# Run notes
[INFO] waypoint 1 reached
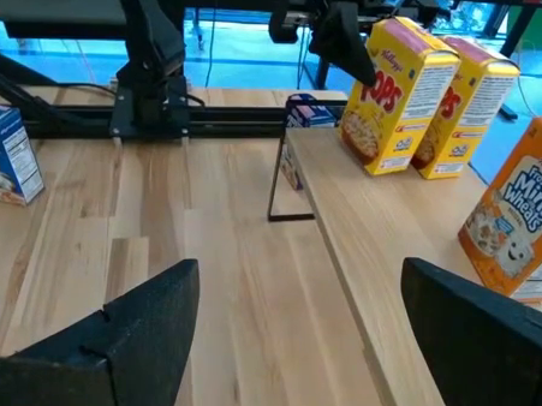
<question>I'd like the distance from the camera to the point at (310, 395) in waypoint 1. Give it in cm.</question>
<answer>The depth is 37.3 cm.</answer>
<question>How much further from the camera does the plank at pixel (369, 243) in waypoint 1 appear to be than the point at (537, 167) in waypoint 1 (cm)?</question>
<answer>6.4 cm behind.</answer>
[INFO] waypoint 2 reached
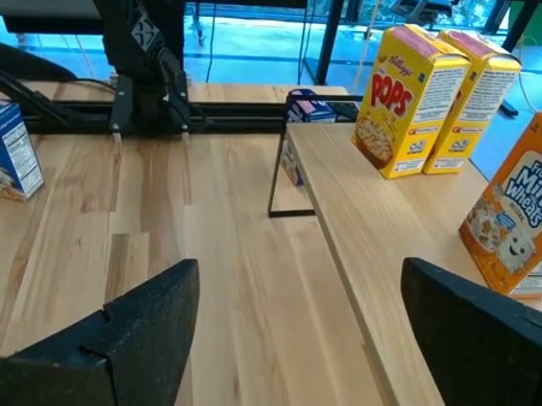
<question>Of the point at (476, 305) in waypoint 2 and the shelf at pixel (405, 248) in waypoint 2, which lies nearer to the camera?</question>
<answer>The closer one is the point at (476, 305) in waypoint 2.</answer>
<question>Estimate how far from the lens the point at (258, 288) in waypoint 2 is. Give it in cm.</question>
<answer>Approximately 45.2 cm.</answer>
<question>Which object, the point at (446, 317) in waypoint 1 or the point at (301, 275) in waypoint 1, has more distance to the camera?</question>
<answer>Looks like the point at (301, 275) in waypoint 1.</answer>
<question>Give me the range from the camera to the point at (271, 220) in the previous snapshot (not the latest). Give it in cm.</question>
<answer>The camera is 54.3 cm from the point at (271, 220) in the previous snapshot (not the latest).</answer>
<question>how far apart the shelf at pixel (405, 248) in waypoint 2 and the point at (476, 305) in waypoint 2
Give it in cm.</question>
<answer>The distance is about 25.9 cm.</answer>
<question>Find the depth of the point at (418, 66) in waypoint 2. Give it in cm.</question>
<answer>Maybe 32.1 cm.</answer>
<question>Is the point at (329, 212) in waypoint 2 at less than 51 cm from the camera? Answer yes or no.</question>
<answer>yes</answer>
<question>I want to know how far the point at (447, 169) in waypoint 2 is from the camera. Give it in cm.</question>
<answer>Roughly 40.5 cm.</answer>
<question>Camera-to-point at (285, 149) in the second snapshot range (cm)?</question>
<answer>60.9 cm from the camera.</answer>
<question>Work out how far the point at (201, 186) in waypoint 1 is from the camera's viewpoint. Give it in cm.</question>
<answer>It's roughly 57.9 cm from the lens.</answer>
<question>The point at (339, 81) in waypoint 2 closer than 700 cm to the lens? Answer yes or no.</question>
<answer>yes</answer>
